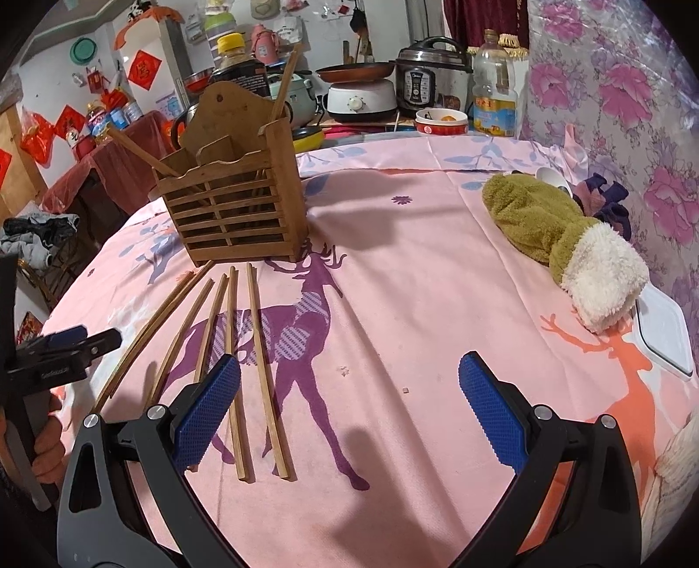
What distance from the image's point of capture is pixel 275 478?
12.3 centimetres

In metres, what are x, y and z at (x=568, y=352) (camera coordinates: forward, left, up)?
(0.145, -0.162, -0.054)

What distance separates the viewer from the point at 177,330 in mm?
218

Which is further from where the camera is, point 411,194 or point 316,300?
point 411,194

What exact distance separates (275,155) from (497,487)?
0.292m

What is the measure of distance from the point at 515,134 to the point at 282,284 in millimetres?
608

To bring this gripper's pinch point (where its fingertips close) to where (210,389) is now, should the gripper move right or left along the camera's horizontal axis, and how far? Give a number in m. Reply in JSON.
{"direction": "left", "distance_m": 0.051}

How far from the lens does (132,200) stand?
130.3 centimetres

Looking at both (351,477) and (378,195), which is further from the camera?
(378,195)

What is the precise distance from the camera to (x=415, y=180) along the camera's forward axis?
0.365 meters

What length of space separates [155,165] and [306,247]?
0.634ft

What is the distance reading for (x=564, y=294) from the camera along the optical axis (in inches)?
7.28

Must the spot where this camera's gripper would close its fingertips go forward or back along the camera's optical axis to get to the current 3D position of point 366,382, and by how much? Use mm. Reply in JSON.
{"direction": "forward", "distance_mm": 35}

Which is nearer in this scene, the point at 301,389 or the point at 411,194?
the point at 301,389

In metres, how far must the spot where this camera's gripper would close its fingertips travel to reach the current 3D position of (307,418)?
0.062

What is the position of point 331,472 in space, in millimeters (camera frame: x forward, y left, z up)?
(124, 10, -110)

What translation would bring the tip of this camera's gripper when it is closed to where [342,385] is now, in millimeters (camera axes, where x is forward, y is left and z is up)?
(36, 6, -32)

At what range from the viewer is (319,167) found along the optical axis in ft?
1.467

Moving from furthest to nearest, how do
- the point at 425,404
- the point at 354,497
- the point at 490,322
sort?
the point at 490,322
the point at 425,404
the point at 354,497

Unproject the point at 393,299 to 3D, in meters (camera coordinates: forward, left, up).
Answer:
(0.211, -0.034, -0.016)

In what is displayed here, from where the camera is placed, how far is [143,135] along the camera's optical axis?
4.231 feet

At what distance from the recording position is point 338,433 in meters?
0.142

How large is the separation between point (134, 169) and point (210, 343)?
1.897 metres

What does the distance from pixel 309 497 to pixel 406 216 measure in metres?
0.283

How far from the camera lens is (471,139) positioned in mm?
448

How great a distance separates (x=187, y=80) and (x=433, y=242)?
2.283 m

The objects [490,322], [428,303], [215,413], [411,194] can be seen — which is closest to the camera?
[215,413]
